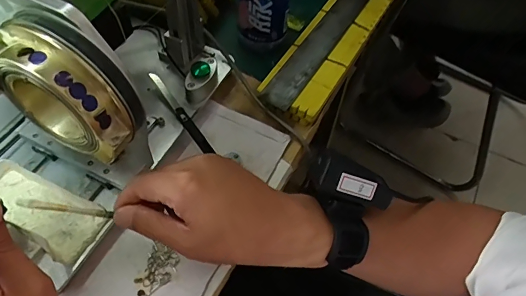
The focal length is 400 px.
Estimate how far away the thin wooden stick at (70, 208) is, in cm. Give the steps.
Edge pixels: (16, 201), (113, 214)
Actual size ≈ 8.3 cm
Size in the image = √((113 − 16)² + (214 − 201)²) = 98 px
Distance from the camera = focal length × actual size / size in the image = 400 × 8.3 / 98 = 33.9 cm
